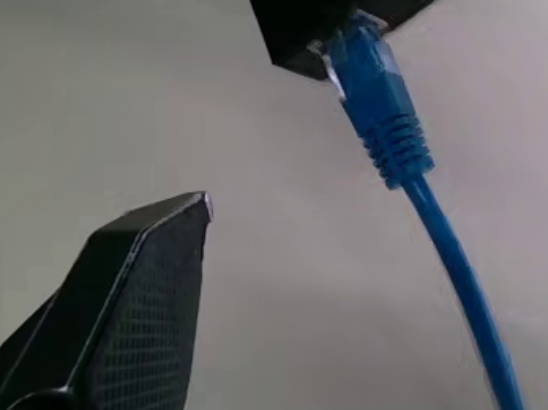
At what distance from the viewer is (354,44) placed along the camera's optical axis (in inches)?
5.15

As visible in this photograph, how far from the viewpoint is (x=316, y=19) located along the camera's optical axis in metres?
0.137

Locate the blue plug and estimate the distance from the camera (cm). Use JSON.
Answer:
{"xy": [367, 81], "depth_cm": 12.7}

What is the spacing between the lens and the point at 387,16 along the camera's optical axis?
134 mm

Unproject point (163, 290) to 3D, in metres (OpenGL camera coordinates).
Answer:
(-0.014, -0.011, -0.083)

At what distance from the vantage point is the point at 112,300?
0.228 ft

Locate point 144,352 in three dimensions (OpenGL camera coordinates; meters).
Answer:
(-0.015, -0.017, -0.076)

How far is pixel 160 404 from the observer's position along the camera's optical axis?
0.079m

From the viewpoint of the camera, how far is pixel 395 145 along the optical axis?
0.124m

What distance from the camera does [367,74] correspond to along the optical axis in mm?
127

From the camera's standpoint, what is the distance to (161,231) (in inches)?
3.29
